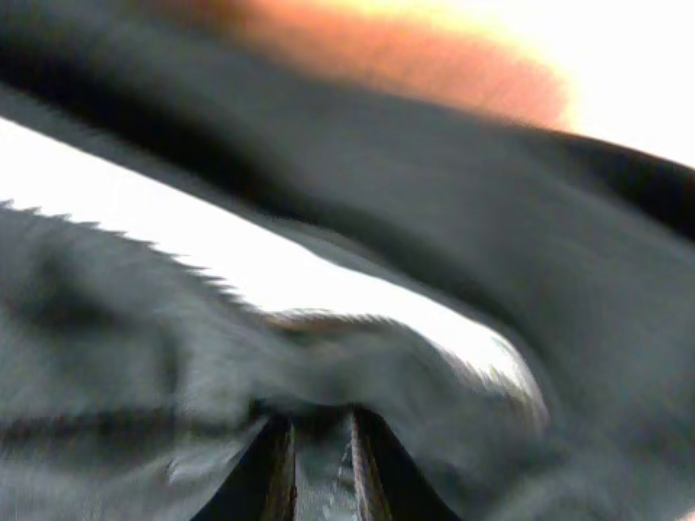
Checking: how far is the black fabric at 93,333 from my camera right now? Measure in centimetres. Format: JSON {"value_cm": 10.4}
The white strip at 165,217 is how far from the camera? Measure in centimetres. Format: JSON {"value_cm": 9.3}
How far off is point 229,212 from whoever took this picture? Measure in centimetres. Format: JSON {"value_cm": 9.2}
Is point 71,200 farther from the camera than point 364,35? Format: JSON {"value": true}
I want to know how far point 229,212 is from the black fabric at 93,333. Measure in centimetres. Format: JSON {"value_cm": 4.5}
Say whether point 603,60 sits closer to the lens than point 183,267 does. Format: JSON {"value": true}
